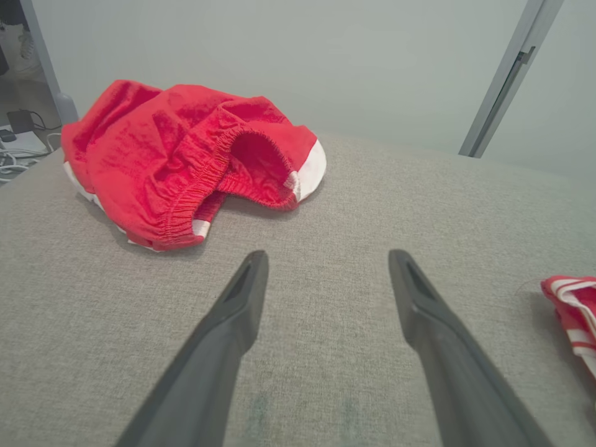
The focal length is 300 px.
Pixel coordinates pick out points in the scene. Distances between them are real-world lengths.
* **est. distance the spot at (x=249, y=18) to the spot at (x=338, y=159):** 435 millimeters
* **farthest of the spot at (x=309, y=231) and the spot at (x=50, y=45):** the spot at (x=50, y=45)
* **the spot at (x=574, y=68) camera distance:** 571 millimeters
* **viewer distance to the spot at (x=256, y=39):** 635 millimeters
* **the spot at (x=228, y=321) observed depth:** 76 millimeters
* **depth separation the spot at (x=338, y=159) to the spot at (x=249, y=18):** 257 millimeters
